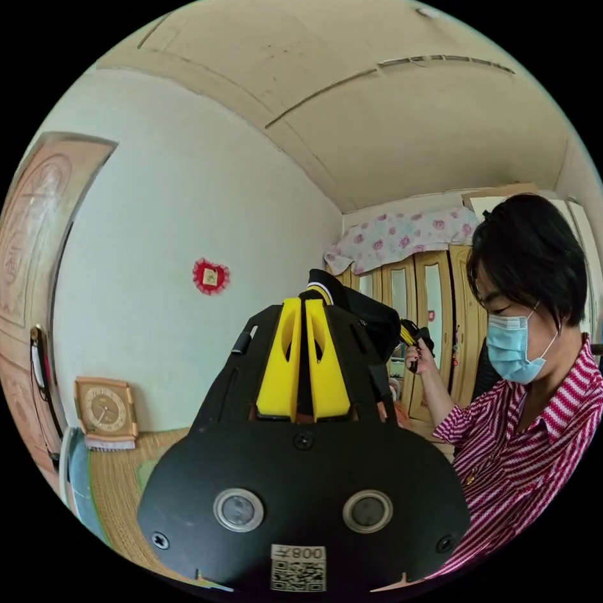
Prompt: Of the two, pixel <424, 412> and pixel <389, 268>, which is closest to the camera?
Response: pixel <424, 412>

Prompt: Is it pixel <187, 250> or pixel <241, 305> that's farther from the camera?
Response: pixel <241, 305>

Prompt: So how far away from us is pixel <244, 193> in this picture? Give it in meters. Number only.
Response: 1.60

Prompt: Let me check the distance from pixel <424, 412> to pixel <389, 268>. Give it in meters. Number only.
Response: 1.76

